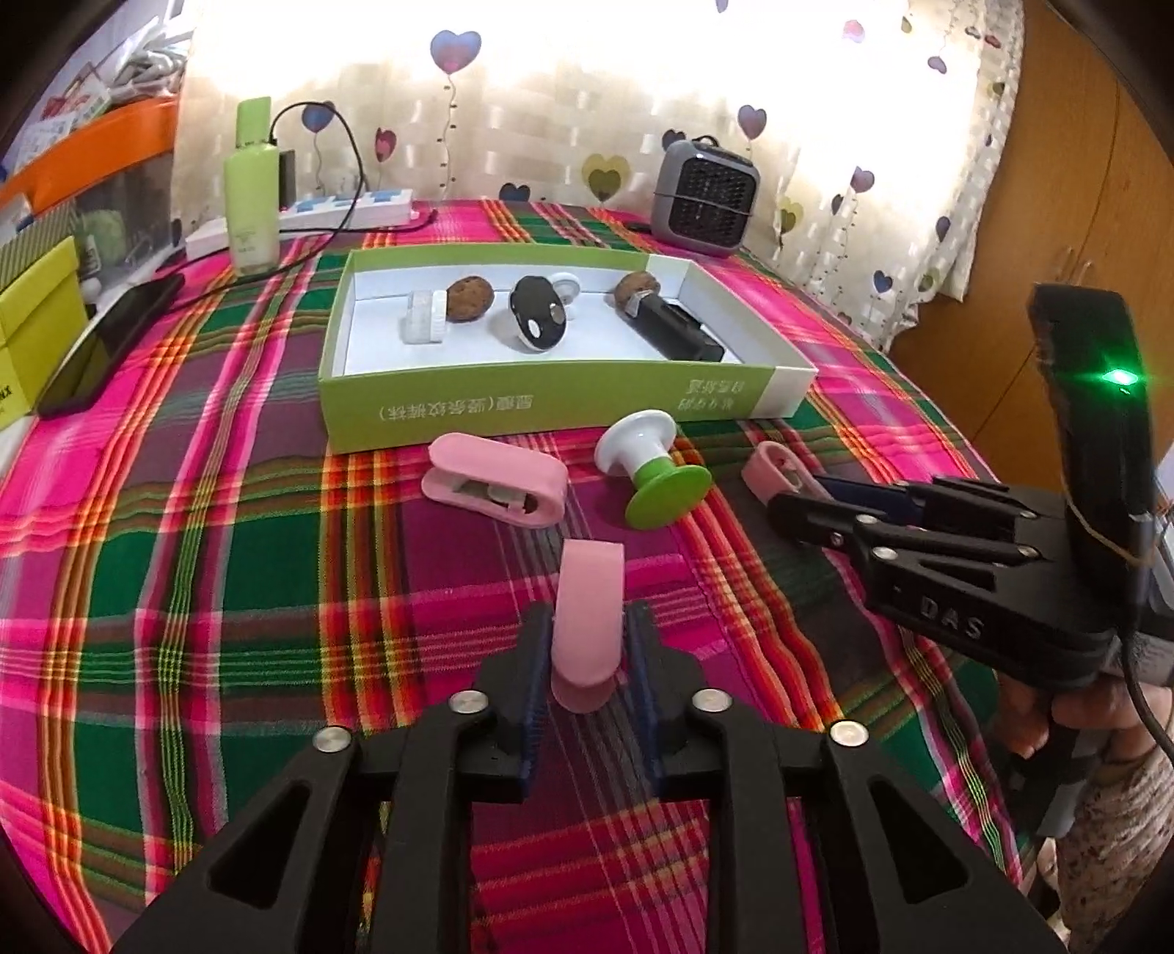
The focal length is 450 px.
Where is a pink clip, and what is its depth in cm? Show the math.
Pixel: (503, 481)
Edges: (433, 464), (565, 497)
Span in the image = sqrt((565 - 433)**2 + (497 - 464)**2) = 136 px
Real span ~ 4.3 cm
Distance = focal length * real span / span in the image = 450 * 4.3 / 136 = 14.2 cm
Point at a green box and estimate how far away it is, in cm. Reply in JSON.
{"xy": [389, 392], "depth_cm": 14.5}
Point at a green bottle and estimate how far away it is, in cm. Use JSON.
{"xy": [258, 223], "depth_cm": 23.3}
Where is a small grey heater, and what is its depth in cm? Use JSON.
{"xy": [706, 187], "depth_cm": 39.6}
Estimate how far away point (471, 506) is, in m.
0.151
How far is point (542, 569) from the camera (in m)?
0.146
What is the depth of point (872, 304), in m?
0.774
